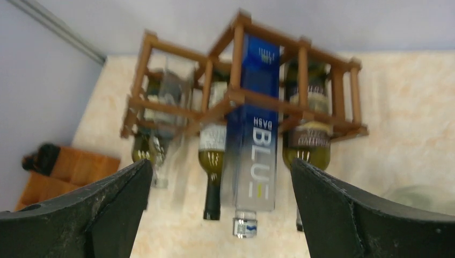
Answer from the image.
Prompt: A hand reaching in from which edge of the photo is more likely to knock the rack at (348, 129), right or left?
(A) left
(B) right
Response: (B)

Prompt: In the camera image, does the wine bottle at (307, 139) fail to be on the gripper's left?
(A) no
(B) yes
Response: (B)

